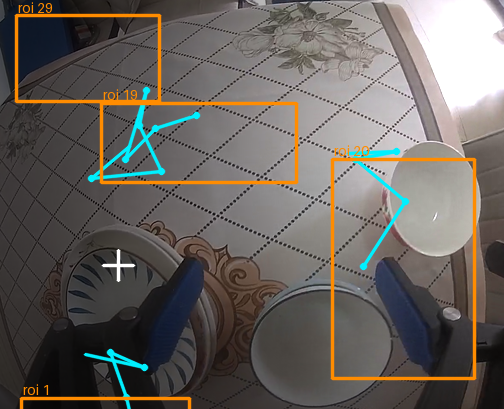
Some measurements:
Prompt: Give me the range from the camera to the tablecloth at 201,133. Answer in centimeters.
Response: The tablecloth at 201,133 sits about 28.1cm away.

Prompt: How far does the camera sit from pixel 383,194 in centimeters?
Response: Maybe 21.5cm.

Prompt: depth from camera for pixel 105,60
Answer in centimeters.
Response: 31.4cm from the camera.

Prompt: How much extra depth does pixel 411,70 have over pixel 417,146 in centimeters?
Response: About 5.8cm.

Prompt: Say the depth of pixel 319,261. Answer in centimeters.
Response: Approximately 25.3cm.

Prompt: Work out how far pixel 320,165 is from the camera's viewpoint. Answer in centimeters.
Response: The depth is 26.2cm.

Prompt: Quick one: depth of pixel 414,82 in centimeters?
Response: Looks like 25.6cm.

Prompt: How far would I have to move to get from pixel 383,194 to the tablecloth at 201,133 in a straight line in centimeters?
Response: roughly 20.0cm

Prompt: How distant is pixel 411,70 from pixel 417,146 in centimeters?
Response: About 14.2cm, straight-line.

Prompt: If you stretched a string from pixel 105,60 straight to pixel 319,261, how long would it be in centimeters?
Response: I'd say 40.9cm.

